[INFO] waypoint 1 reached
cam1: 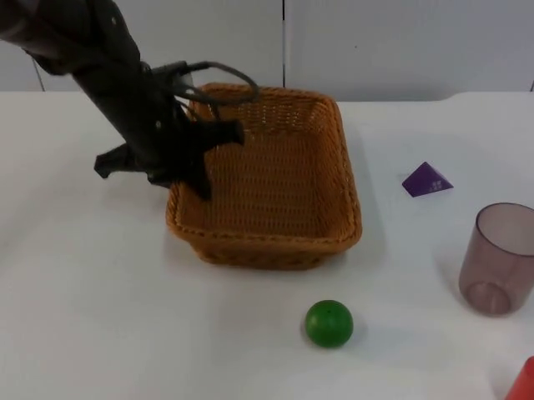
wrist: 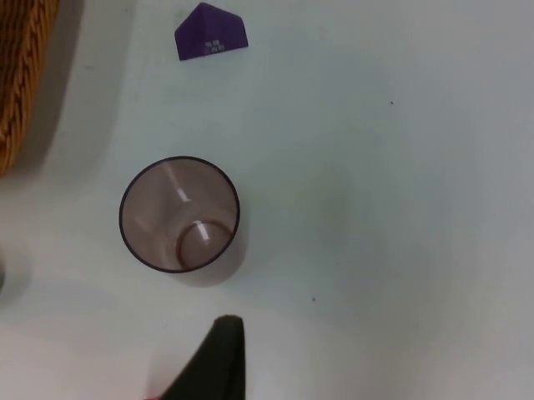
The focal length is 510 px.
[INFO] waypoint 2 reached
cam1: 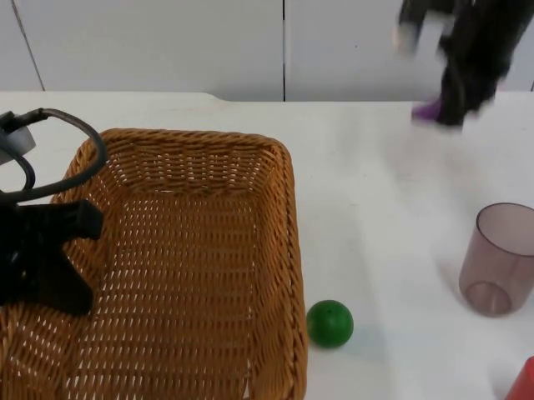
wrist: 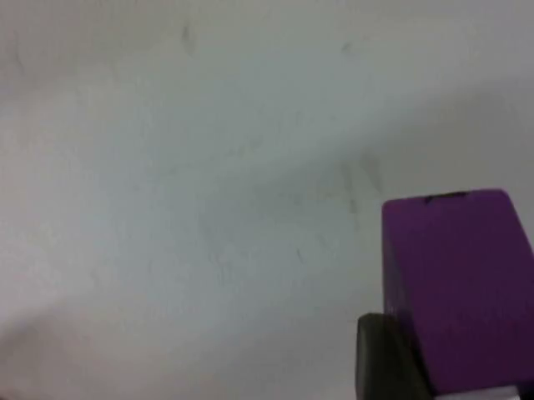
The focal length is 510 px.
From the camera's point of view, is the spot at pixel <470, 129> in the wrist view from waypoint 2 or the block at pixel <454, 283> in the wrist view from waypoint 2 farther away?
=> The spot at pixel <470, 129> in the wrist view from waypoint 2 is further away.
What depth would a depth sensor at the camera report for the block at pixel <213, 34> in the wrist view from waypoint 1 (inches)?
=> 16.4 in.
